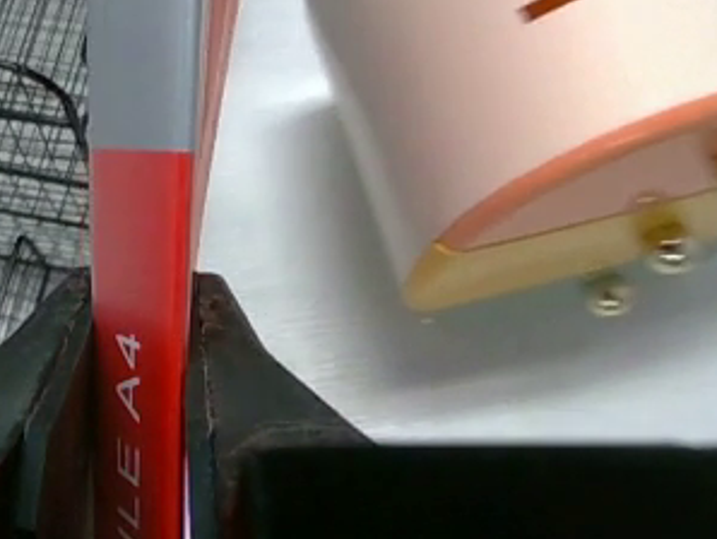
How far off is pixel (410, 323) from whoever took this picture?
Approximately 0.569 m.
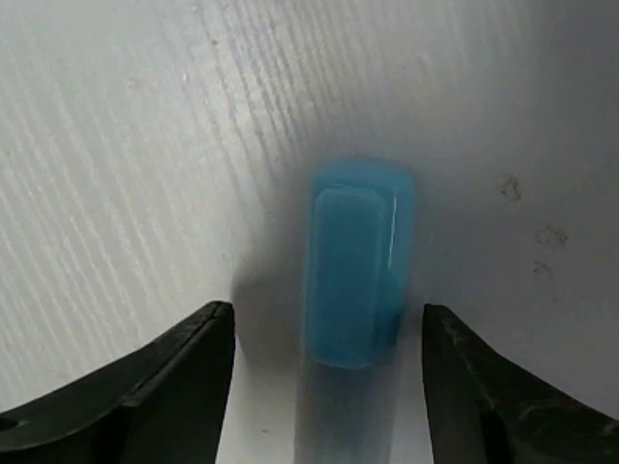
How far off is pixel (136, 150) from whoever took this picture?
Approximately 0.151 m.
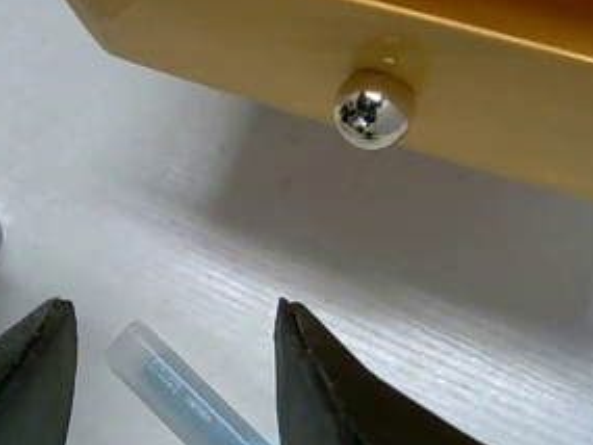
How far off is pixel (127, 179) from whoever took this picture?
Approximately 0.386 m.
